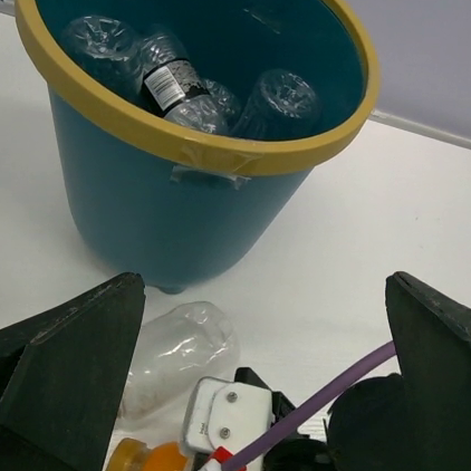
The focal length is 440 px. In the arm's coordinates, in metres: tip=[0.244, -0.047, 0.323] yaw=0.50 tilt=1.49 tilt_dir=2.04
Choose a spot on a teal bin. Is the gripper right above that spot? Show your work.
Teal bin: at (146, 213)
Going straight down, the gripper lands at: (159, 432)
Offset right in the picture ≈ -0.046 m
Offset up in the picture ≈ 0.121 m
Picture right, in the arm's axes = (cos(yaw), sin(yaw)) = (cos(0.50), sin(0.50)) = (0.878, 0.479)
Picture up, in the arm's axes = (-sin(yaw), cos(yaw)) = (-0.479, 0.878)
Move = offset right × picture right + offset up × picture up = -0.046 × (0.878, 0.479) + 0.121 × (-0.479, 0.878) = (-0.098, 0.084) m
Goal = tip + move = (0.244, -0.047) + (-0.098, 0.084) = (0.146, 0.037) m
Length of the move = √((-0.098)² + 0.084²) = 0.129 m
Lined up (within 0.02 m)? 0.129 ≥ 0.02, so no
